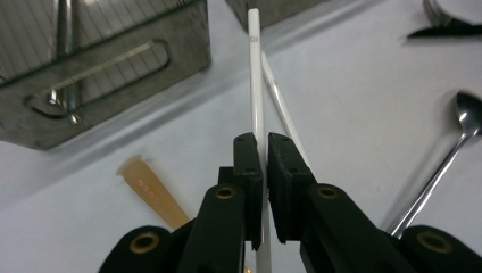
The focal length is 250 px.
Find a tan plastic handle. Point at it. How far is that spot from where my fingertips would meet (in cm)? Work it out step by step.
Where the fingertips would meet: pixel (261, 153), depth ~ 11.4 cm
Tan plastic handle: pixel (142, 180), depth ~ 16.6 cm
Forward = object depth - fingertip depth = 16.6 - 11.4 = 5.2 cm
Right of the fingertips ~ -7.6 cm
Down from the fingertips ~ 2.2 cm
Distance = sqrt(forward**2 + right**2 + down**2) = sqrt(5.2**2 + (-7.6)**2 + 2.2**2) = 9.5 cm
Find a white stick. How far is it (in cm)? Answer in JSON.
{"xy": [269, 80], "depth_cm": 20.7}
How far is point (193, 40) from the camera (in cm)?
16.3
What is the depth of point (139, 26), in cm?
12.9
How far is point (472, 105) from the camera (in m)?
0.20
